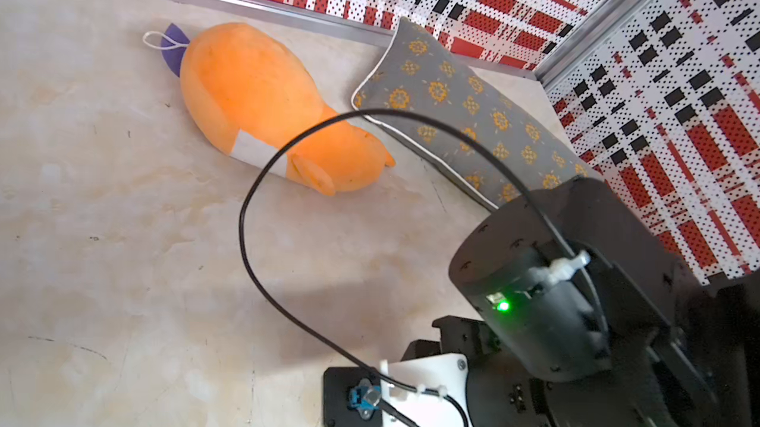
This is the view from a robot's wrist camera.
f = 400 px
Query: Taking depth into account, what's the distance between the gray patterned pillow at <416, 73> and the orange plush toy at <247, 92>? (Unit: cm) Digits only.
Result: 24.8
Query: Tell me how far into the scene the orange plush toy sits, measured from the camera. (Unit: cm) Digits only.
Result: 30.5
